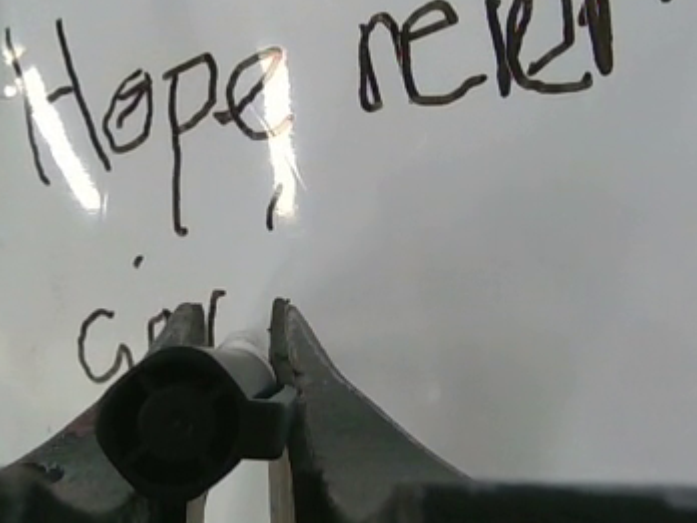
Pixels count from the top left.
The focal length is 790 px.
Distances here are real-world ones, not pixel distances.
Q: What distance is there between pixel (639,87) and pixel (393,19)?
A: They're about 62 millimetres apart.
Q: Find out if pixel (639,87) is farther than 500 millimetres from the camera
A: no
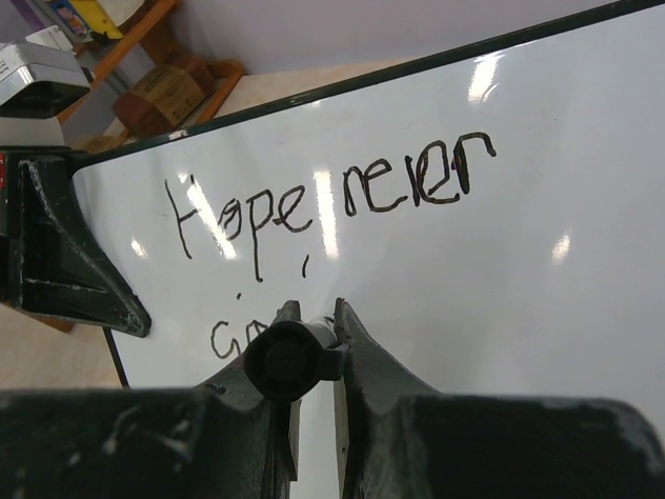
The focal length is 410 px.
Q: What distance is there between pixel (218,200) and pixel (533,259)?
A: They're about 170 millimetres apart.
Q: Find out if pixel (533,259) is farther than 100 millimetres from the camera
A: yes
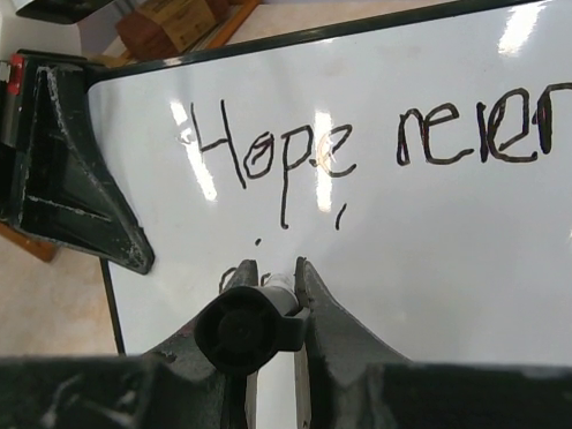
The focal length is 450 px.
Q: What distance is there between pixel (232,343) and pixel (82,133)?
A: They're about 210 millimetres apart.
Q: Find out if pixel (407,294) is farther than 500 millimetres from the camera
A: no
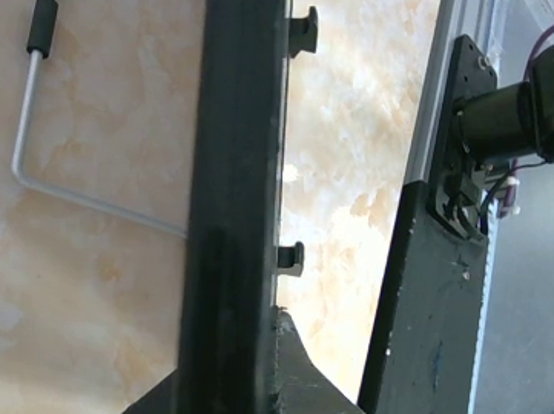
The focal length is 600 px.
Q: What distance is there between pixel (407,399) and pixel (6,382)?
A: They're about 298 millimetres apart.
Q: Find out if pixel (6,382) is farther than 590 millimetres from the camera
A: no
